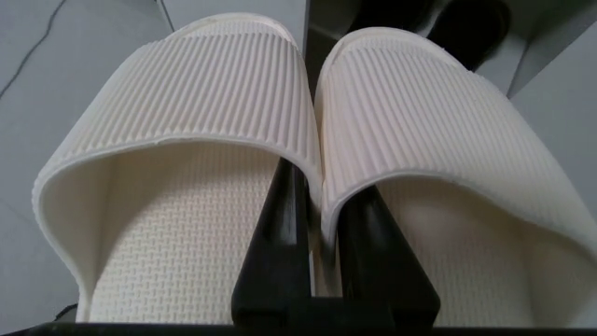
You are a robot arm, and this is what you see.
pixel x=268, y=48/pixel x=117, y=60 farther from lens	pixel x=117, y=60
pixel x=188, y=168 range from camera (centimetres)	19.2
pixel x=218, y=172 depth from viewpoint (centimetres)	18.1
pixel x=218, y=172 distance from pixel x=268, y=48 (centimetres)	7.7
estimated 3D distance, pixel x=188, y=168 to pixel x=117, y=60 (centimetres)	97.5
